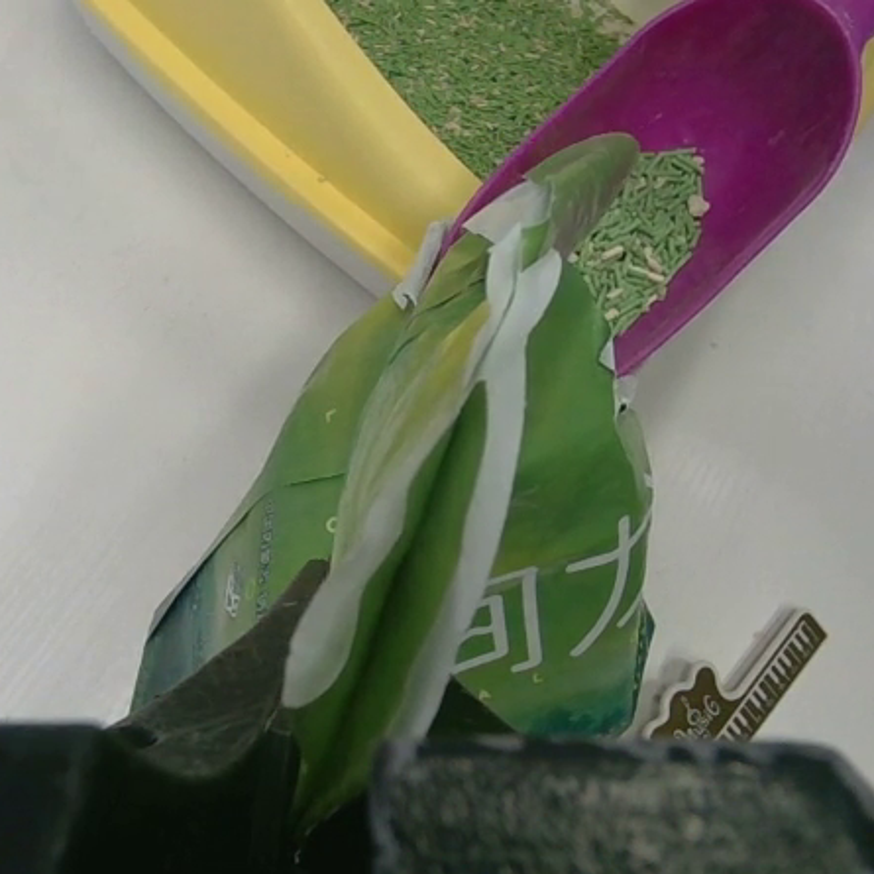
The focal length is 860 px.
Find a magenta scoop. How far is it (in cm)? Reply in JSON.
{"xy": [729, 83], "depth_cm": 21.2}
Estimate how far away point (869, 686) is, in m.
0.36
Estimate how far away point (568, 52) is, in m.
0.44
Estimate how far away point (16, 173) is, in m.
0.41
